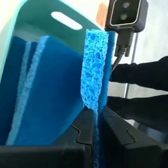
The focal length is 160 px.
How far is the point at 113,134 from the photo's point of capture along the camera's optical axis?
67 millimetres

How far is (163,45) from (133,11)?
261.9cm

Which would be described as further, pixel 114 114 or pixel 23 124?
pixel 23 124

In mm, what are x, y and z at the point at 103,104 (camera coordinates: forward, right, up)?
(99, 12, -13)

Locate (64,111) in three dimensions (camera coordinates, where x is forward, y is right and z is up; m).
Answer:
(0.136, -0.016, -0.023)

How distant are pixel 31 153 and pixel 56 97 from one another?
0.316ft

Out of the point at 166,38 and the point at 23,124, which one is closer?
the point at 23,124

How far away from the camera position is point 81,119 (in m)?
0.08

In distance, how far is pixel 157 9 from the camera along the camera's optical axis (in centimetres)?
227.5

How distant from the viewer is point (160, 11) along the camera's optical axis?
2353mm

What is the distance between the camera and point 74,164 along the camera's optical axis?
0.116 ft

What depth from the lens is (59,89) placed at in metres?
0.13

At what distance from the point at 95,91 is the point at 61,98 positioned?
0.04 meters

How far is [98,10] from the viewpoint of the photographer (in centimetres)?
24.3

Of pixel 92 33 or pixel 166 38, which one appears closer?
pixel 92 33

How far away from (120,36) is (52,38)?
0.488ft

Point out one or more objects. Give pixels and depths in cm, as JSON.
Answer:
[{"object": "blue sponge", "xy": [94, 69], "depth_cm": 9.8}]

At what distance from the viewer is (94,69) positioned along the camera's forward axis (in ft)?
0.32
